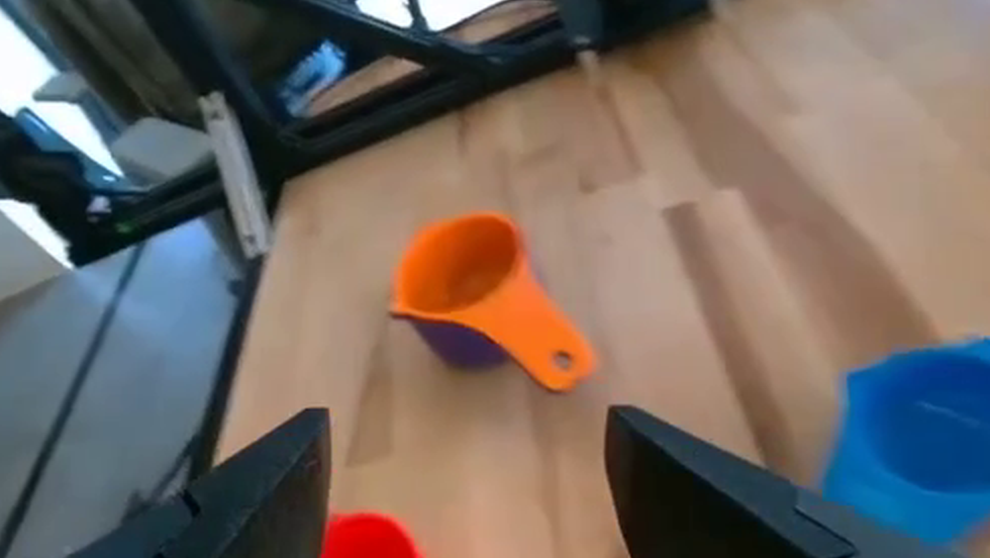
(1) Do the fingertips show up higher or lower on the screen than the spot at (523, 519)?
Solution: higher
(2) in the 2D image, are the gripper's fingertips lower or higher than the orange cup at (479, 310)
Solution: lower
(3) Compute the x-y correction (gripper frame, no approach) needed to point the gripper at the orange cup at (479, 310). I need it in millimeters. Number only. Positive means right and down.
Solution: (+23, +58)
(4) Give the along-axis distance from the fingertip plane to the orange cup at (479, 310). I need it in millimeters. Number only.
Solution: 224
